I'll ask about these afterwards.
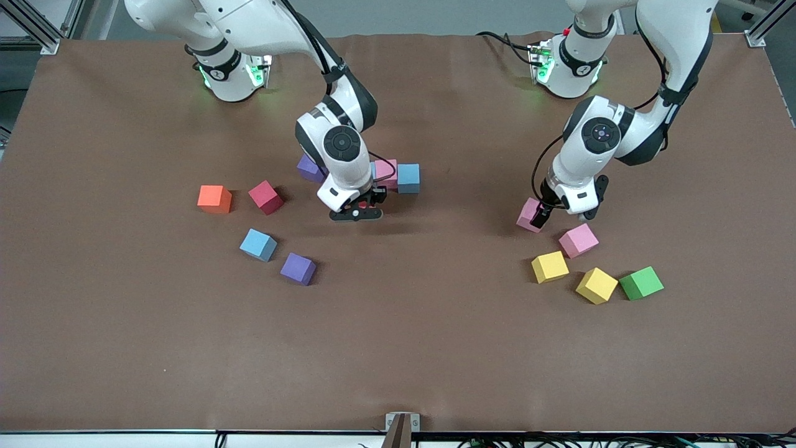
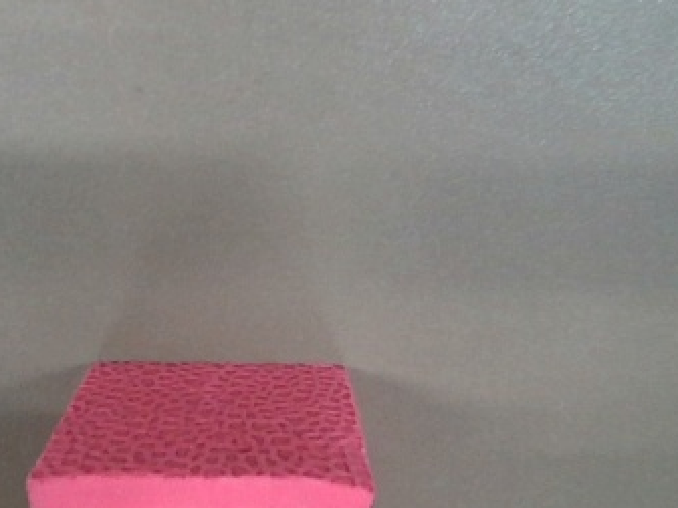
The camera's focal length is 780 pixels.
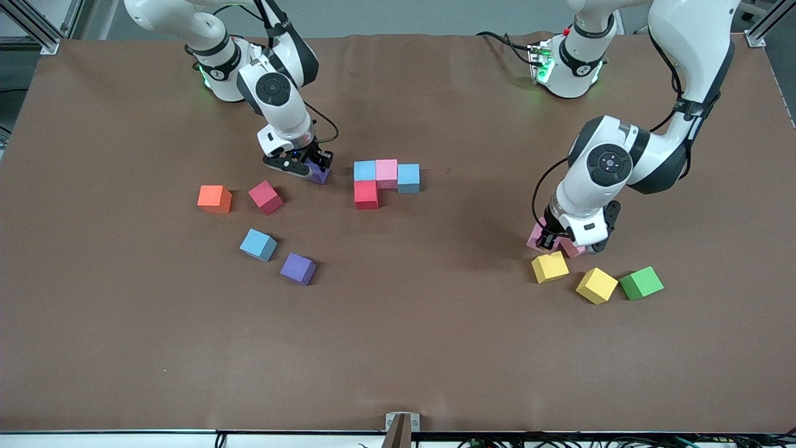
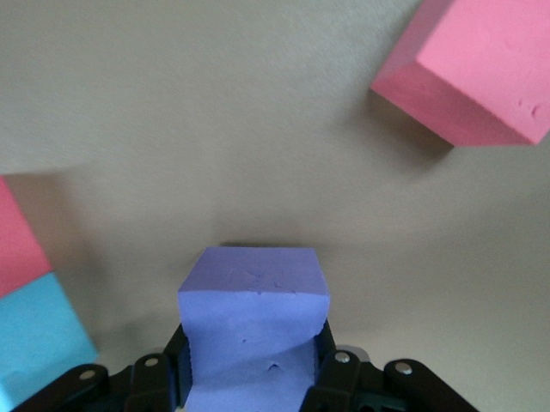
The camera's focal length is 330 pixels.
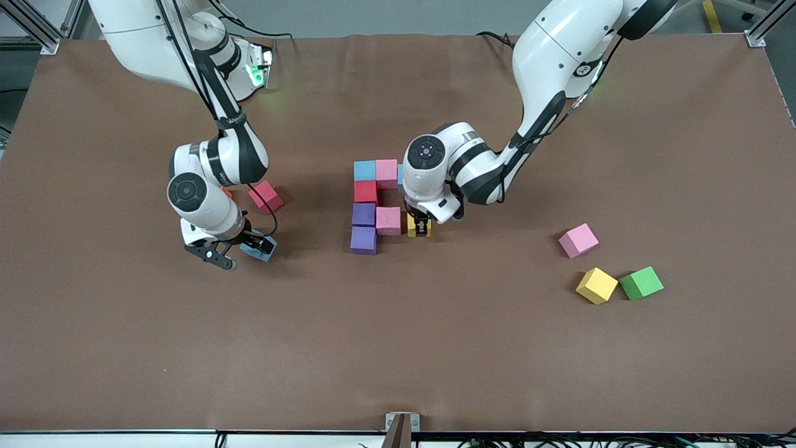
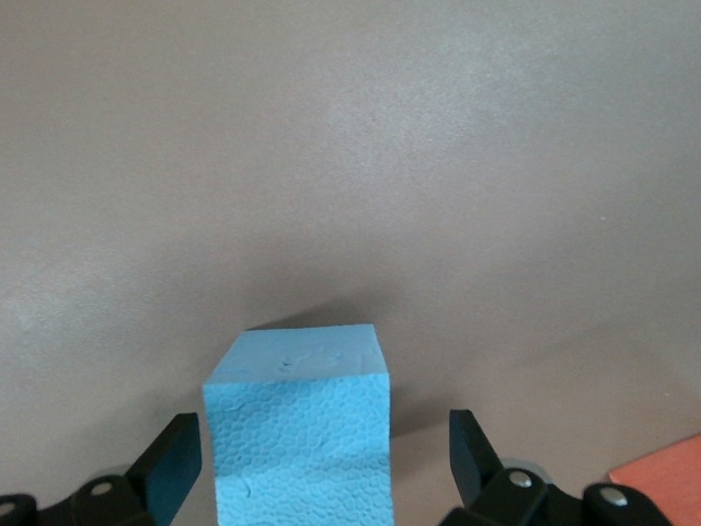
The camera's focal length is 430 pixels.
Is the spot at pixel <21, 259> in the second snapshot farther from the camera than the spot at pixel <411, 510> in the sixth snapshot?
no
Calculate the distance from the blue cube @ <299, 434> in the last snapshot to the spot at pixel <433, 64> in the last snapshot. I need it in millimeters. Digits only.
156
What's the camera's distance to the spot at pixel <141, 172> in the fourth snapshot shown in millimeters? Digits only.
187
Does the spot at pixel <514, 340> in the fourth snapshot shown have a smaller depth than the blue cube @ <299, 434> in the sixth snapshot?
no
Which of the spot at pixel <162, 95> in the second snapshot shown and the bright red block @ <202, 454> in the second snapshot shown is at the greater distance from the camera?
spot at pixel <162, 95> in the second snapshot shown
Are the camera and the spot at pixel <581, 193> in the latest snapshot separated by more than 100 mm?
yes
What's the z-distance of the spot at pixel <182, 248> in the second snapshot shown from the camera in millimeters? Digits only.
176
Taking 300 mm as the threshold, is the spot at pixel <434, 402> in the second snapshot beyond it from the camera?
no
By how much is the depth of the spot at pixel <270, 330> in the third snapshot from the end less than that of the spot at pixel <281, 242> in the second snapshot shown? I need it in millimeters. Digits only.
50
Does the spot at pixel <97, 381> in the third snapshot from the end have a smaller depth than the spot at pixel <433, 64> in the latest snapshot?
yes
